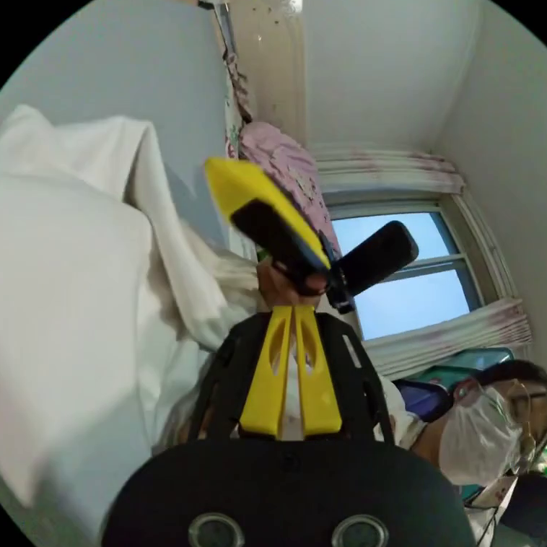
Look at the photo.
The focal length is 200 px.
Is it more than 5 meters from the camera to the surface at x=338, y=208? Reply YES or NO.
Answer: NO
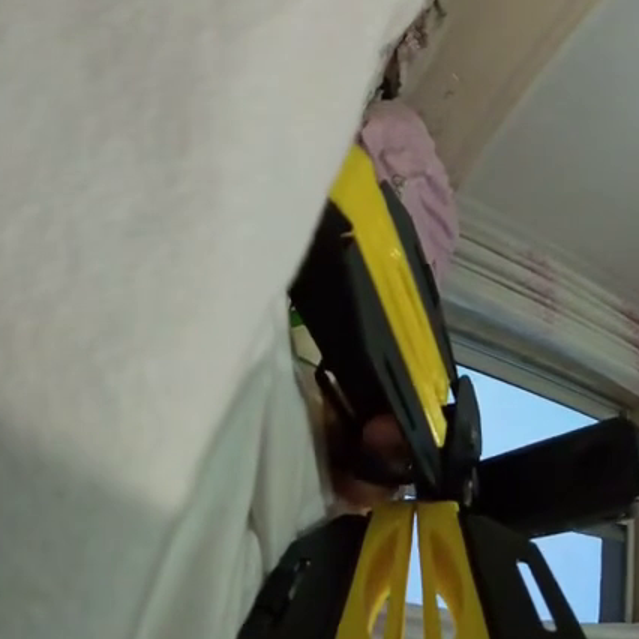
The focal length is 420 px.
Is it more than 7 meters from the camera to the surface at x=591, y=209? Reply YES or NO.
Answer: NO
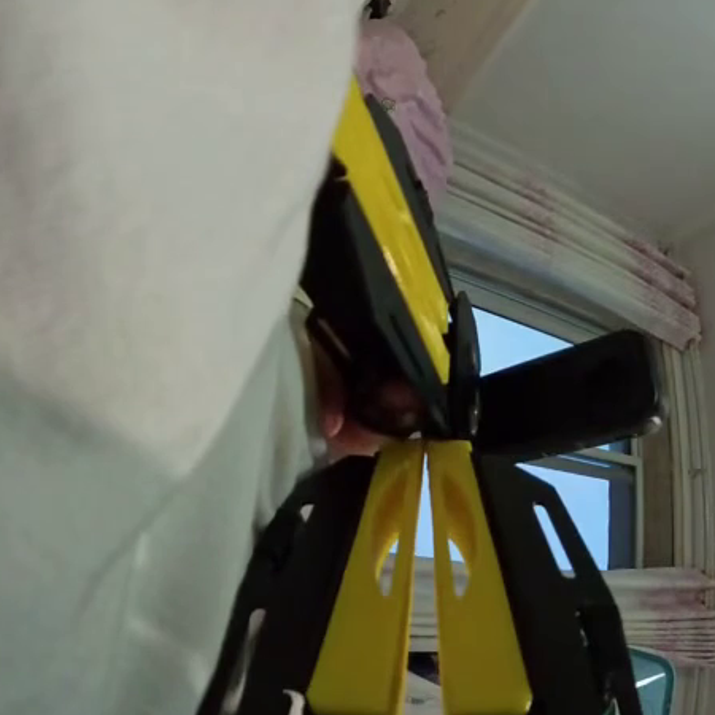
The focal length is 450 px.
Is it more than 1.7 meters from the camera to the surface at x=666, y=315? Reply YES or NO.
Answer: YES
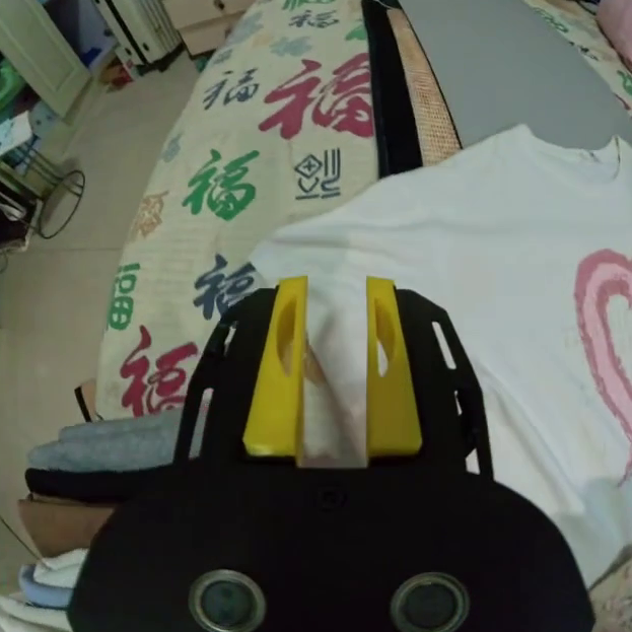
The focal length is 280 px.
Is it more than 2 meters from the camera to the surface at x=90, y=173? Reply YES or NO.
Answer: NO
